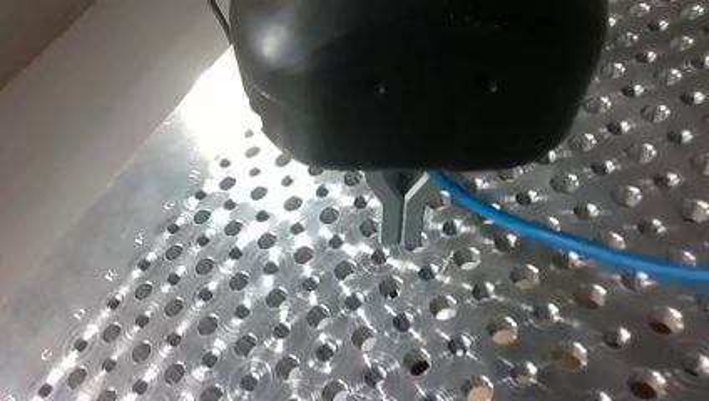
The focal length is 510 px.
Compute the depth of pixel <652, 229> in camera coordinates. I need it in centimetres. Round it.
I'd estimate 16cm.

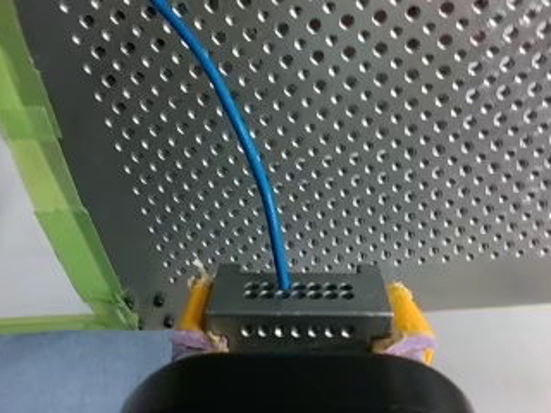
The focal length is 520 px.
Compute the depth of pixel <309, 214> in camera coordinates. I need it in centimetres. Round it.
I'd estimate 41cm.

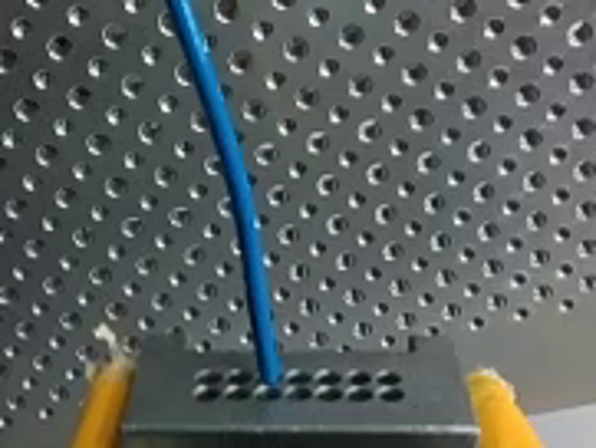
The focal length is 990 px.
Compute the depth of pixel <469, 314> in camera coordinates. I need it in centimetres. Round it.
I'd estimate 44cm.

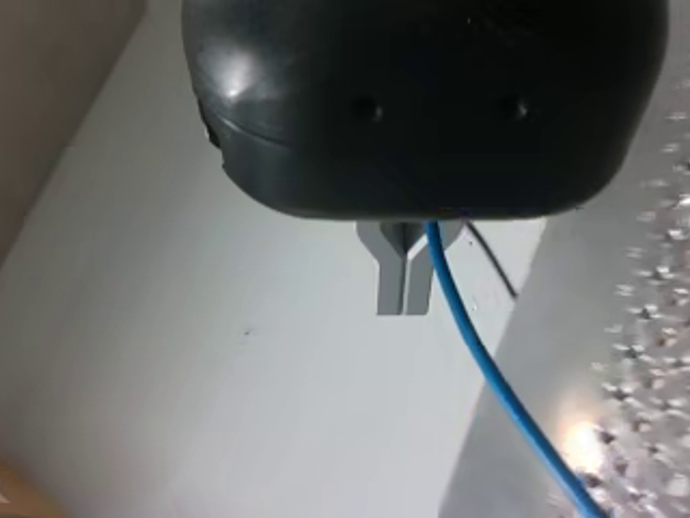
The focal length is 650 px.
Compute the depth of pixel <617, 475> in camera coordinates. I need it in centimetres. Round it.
I'd estimate 27cm.

